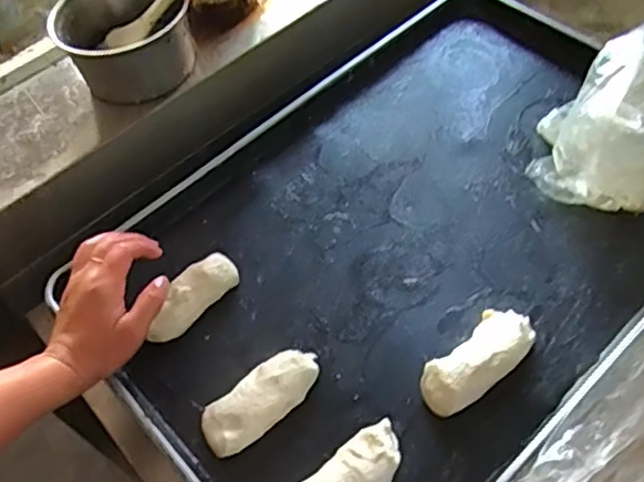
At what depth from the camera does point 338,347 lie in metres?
0.56

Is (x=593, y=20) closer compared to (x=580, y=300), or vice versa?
(x=580, y=300)

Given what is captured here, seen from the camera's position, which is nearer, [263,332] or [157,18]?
[263,332]

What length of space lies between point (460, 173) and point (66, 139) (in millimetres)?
386

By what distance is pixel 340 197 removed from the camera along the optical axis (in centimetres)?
64.5

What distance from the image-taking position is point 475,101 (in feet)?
2.32

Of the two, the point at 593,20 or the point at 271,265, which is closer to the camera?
the point at 271,265

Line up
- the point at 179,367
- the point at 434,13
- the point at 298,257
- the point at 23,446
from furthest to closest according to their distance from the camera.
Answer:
the point at 23,446 → the point at 434,13 → the point at 298,257 → the point at 179,367

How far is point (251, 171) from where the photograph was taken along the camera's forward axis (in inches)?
25.90

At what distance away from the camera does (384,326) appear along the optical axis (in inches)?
22.29

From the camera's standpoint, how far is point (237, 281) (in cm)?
59.2

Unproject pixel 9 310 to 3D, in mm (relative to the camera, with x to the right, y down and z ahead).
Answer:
(-312, 69, 652)

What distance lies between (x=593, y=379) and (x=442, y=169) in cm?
25.4

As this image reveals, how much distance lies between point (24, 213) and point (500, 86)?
1.654ft

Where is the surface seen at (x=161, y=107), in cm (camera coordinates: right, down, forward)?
(-16.0, -13.2, 64.7)

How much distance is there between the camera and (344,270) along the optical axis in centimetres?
60.1

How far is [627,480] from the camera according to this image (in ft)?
1.50

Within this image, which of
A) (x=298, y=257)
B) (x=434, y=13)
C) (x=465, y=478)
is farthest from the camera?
(x=434, y=13)

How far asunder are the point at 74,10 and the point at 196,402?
418 mm

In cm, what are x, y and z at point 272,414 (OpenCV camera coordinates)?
(-3.8, 13.4, 50.6)

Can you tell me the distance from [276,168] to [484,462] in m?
0.34

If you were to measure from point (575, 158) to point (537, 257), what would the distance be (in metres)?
0.10

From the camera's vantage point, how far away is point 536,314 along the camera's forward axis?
555 millimetres
